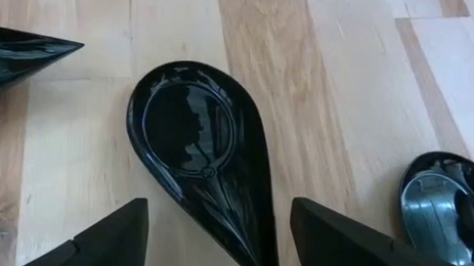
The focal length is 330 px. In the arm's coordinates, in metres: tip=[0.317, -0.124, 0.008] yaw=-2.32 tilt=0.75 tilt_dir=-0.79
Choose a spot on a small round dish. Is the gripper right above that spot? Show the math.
Small round dish: at (461, 211)
Going straight down, the gripper lands at: (222, 215)
Gap right in the image ≈ 0.096 m
Gap up in the image ≈ 0.006 m
Image right, in the arm's axes = (cos(yaw), sin(yaw)) = (cos(-2.32), sin(-2.32)) = (-0.681, -0.732)
Image up, in the arm's axes = (-sin(yaw), cos(yaw)) = (0.732, -0.681)
Move = gap right · image right + gap up · image up = 0.096 · (-0.681, -0.732) + 0.006 · (0.732, -0.681) = (-0.061, -0.074) m
New position = tip + move = (0.317, -0.124) + (-0.061, -0.074) = (0.256, -0.198) m
Length of the move = √((-0.061)² + (-0.074)²) = 0.096 m
Lined up (within 0.02 m)? 0.096 ≥ 0.02, so no
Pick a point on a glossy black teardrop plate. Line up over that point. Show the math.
Glossy black teardrop plate: at (205, 160)
Going straight down, the gripper lands at: (222, 215)
Gap right in the image ≈ -0.006 m
Gap up in the image ≈ 0.019 m
Image right, in the arm's axes = (cos(yaw), sin(yaw)) = (cos(-2.32), sin(-2.32)) = (-0.681, -0.732)
Image up, in the arm's axes = (-sin(yaw), cos(yaw)) = (0.732, -0.681)
Move = gap right · image right + gap up · image up = -0.006 · (-0.681, -0.732) + 0.019 · (0.732, -0.681) = (0.018, -0.009) m
New position = tip + move = (0.317, -0.124) + (0.018, -0.009) = (0.335, -0.133) m
Length of the move = √(0.018² + (-0.009)²) = 0.02012 m
Already lined up (within 0.02 m)? 0.02012 ≥ 0.02, so no
